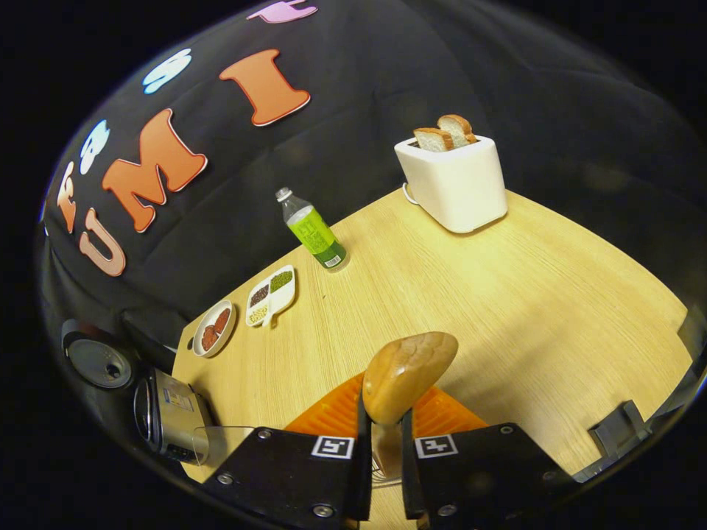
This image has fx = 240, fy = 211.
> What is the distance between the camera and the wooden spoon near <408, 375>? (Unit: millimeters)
About 85mm
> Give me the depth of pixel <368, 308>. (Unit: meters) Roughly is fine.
About 0.38m
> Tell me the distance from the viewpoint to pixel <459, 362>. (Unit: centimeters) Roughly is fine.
About 23cm
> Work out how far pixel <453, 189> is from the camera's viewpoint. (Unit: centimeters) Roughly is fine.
About 32cm
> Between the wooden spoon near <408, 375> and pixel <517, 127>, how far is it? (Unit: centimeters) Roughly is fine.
About 81cm
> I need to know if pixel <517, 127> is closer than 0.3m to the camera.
Nope
